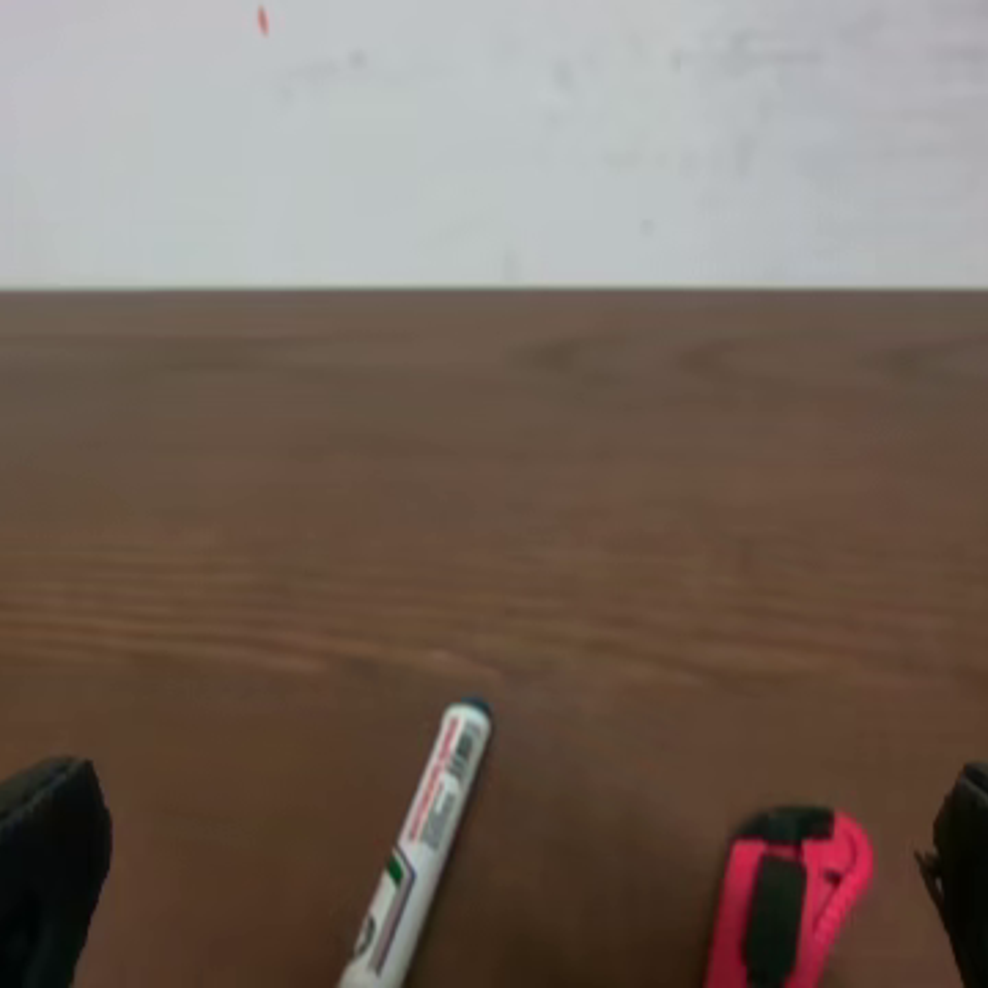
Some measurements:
what's the forward distance to the white marker near (434, 813) from the fingertips along the tool axis
A: 5 inches
B: 1 inch
C: 2 inches
=> A
Check whether the white marker near (434, 813) lies right of the TCP.
A: No
B: Yes
=> A
In the camera's picture, would you move the gripper up or down to point at the white marker near (434, 813)?
A: down
B: up
=> A
